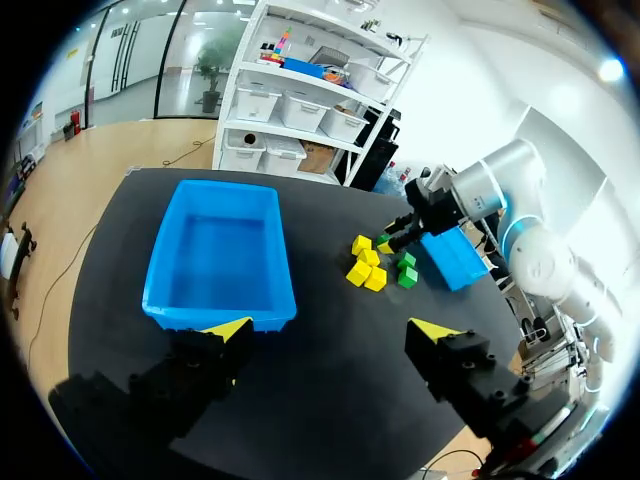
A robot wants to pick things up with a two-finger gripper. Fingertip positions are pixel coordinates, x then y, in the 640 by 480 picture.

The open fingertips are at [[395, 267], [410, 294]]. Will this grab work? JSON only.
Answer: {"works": true}

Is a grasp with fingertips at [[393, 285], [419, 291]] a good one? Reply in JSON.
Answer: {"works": false, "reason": "slips"}

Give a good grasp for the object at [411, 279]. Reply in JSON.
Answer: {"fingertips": [[394, 274], [414, 285]]}

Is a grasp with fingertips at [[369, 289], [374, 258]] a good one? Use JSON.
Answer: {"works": true}

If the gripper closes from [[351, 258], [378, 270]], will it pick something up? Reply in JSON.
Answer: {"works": true}

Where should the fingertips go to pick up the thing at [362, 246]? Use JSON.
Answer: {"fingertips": [[343, 249], [381, 267]]}

